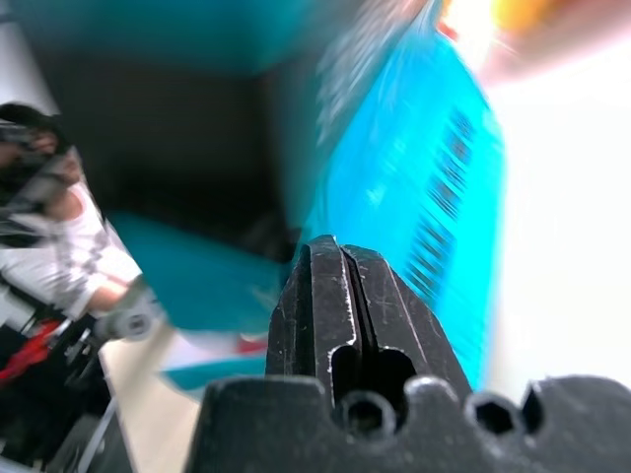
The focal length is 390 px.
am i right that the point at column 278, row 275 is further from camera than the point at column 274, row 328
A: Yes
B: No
A

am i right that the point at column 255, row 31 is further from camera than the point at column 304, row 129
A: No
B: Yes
A

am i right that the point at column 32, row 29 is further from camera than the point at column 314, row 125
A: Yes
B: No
B

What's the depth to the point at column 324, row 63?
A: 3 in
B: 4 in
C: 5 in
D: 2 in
B

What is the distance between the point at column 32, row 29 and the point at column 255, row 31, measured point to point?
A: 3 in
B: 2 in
B

